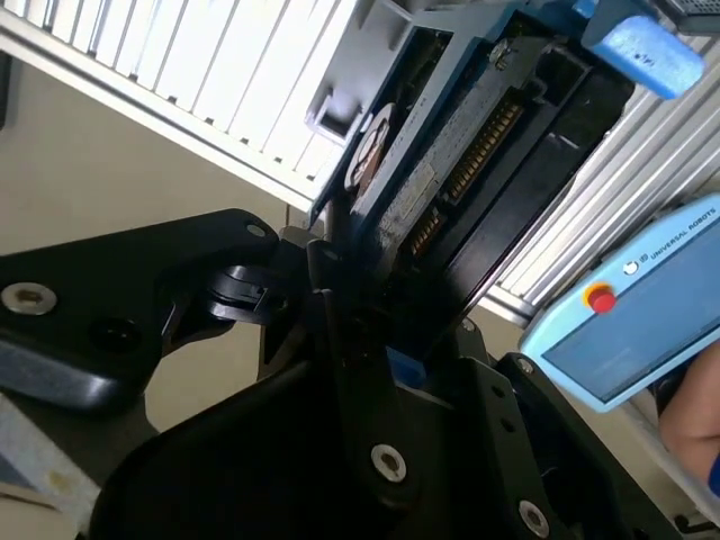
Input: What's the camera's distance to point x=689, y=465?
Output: I'd estimate 78.9 centimeters.
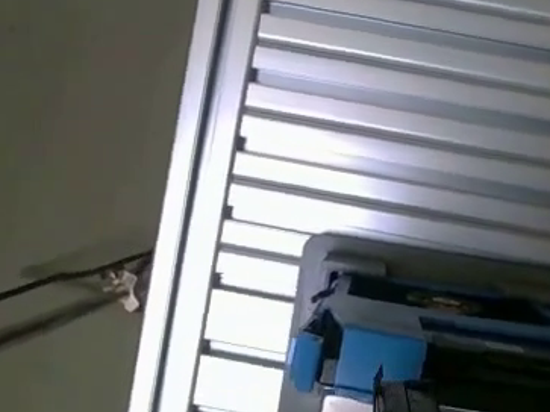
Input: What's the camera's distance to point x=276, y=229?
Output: I'd estimate 34.7 centimeters.
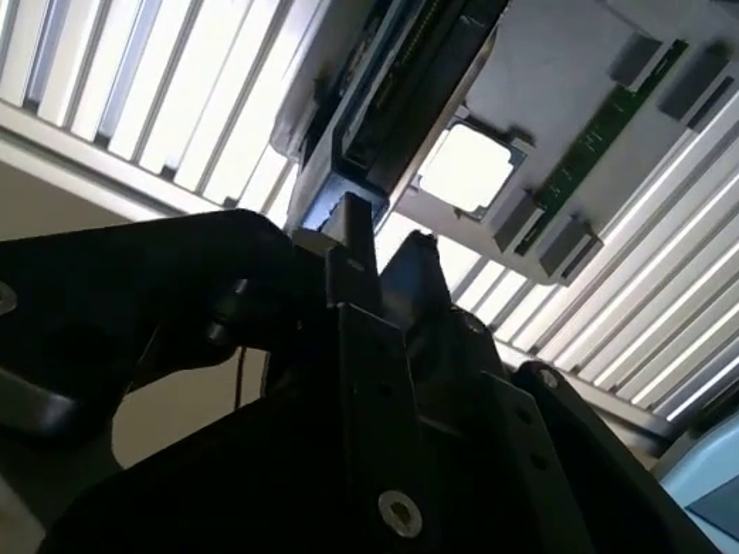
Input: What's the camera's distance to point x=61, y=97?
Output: I'd estimate 30.5 centimeters.
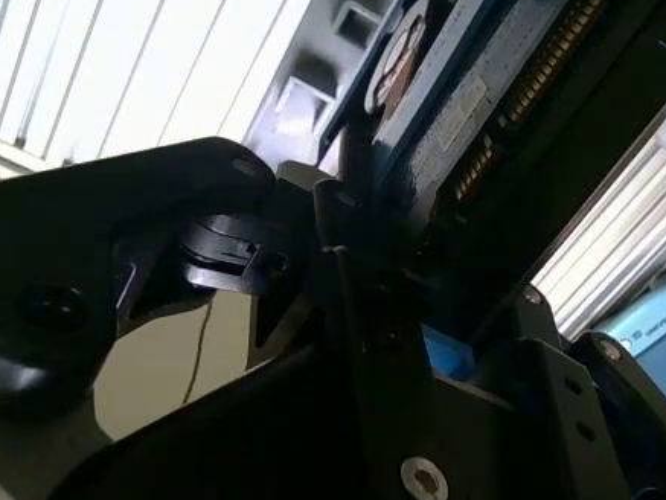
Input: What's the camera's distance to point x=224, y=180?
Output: I'd estimate 10.5 centimeters.
